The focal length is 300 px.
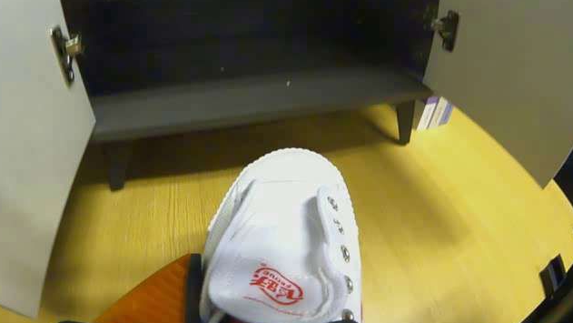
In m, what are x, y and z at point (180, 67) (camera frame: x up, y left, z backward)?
(0.149, 0.146, -0.367)

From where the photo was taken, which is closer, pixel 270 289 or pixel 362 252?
pixel 270 289

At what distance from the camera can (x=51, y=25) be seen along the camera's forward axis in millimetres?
152

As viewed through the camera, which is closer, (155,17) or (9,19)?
(9,19)

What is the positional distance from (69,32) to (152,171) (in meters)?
0.241

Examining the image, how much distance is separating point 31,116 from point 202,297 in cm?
17.2

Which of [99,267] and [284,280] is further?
[99,267]

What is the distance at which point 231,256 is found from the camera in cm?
11.8

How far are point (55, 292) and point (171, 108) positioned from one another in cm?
28.3

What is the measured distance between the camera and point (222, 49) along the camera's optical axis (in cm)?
42.0

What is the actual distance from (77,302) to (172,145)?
295 mm

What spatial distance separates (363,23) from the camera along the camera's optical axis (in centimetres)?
48.1

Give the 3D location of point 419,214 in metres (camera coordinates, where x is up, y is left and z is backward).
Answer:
(-0.092, -0.200, -0.389)

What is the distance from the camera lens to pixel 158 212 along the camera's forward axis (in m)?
0.331

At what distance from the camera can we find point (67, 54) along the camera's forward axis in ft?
0.604

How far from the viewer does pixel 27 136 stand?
0.438ft

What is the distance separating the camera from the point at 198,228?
325mm

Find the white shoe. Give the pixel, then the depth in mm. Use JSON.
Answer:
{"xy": [281, 241], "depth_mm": 127}
